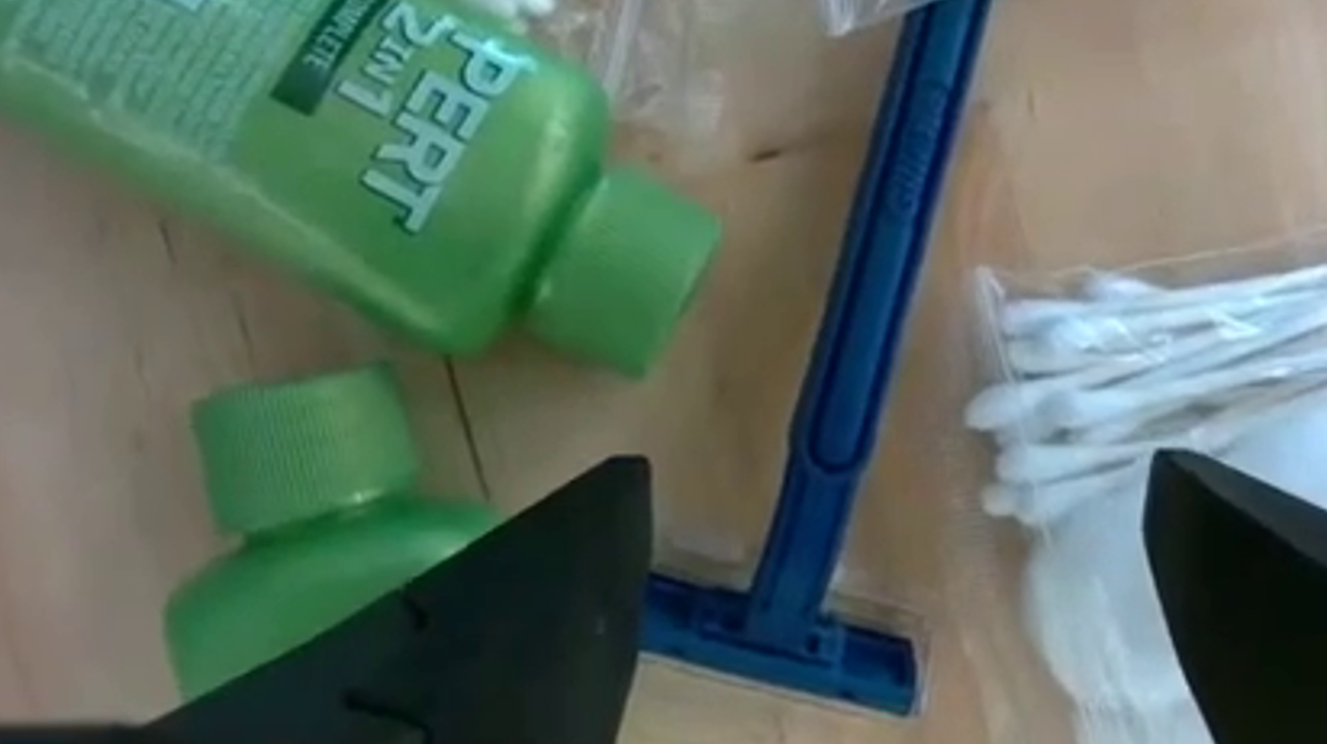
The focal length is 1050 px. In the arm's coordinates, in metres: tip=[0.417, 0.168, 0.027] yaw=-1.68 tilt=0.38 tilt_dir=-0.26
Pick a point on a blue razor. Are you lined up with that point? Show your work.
Blue razor: pixel (845, 404)
Going straight down, the gripper lands at: (886, 480)
Error right in the picture ≈ -0.006 m
Error up in the picture ≈ 0.011 m
Picture right, in the arm's axes = (cos(yaw), sin(yaw)) = (cos(-1.68), sin(-1.68)) = (-0.109, -0.994)
Picture up, in the arm's axes = (-sin(yaw), cos(yaw)) = (0.994, -0.109)
Move = error right × picture right + error up × picture up = -0.006 × (-0.109, -0.994) + 0.011 × (0.994, -0.109) = (0.012, 0.005) m
Goal = tip + move = (0.417, 0.168) + (0.012, 0.005) = (0.429, 0.173) m
Distance to move = √(0.012² + 0.005²) = 0.013 m
Lined up (within 0.02 m)? 0.013 < 0.02, so yes
